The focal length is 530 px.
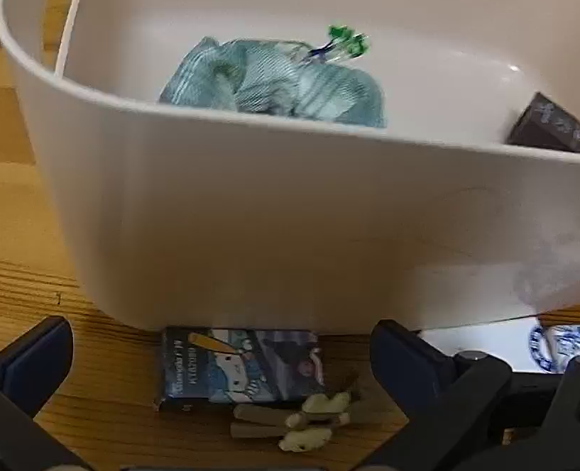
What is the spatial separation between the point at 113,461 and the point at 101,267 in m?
0.07

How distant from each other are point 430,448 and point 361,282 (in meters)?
0.07

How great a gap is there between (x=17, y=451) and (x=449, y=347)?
0.509 feet

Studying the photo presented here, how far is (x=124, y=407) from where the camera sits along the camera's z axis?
0.16 metres

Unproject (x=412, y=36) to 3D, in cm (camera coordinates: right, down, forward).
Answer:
(7.6, -11.7, 29.7)

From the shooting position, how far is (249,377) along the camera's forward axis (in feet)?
0.51

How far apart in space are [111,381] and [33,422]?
0.324 ft

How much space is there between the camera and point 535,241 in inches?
5.04

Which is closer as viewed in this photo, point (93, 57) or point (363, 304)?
point (363, 304)

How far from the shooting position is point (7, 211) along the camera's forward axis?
0.618 ft

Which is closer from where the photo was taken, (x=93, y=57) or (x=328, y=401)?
(x=328, y=401)

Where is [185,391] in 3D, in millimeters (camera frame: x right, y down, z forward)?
(-29, 45, 148)

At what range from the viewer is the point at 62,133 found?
8.7 cm

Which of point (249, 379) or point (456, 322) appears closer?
point (249, 379)

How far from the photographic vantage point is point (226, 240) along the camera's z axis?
11.2 centimetres

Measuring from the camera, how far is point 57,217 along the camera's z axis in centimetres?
12.6

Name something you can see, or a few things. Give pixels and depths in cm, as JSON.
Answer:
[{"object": "green cloth", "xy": [272, 84], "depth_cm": 18.1}, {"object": "dark box", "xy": [552, 122], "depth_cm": 24.9}]

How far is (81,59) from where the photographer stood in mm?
185
